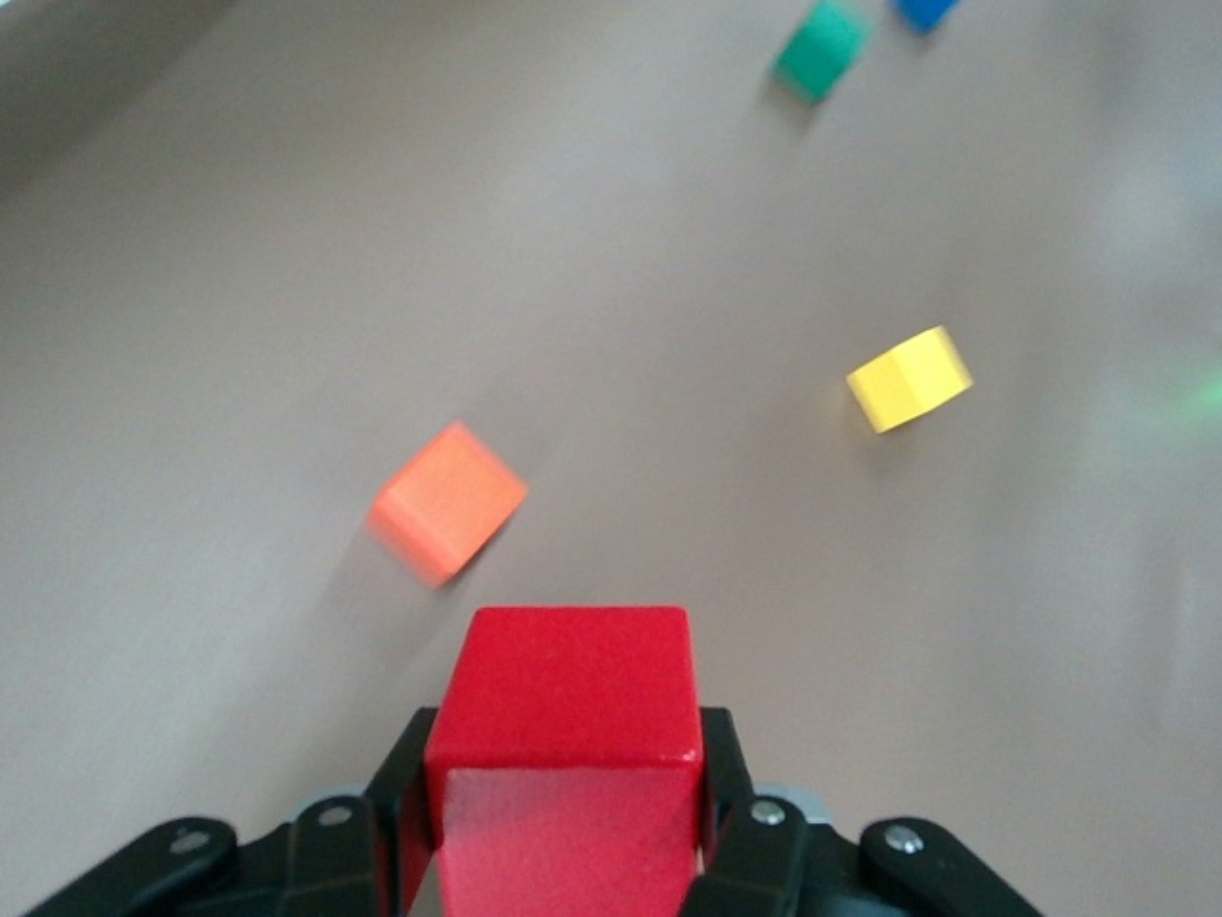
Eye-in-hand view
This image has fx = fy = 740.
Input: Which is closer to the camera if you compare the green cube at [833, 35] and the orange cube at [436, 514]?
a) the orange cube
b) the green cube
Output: a
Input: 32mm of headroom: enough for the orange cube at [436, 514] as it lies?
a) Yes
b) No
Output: b
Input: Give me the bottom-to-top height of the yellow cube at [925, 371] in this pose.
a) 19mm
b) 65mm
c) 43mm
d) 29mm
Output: c
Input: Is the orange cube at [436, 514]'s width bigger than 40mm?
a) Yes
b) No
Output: a
